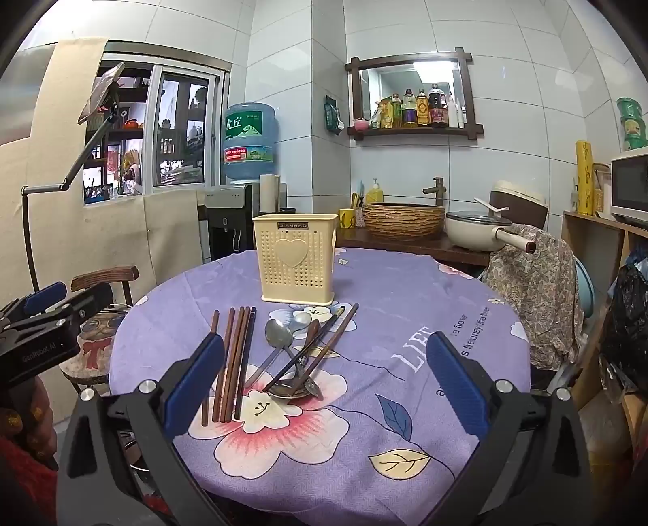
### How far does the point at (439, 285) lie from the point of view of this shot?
About 0.498 m.

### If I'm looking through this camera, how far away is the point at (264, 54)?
About 1.100 m.

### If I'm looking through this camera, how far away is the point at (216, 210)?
About 1.133 m.

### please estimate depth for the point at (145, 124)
About 0.816 m.

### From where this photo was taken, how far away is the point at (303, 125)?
About 1.100 m.

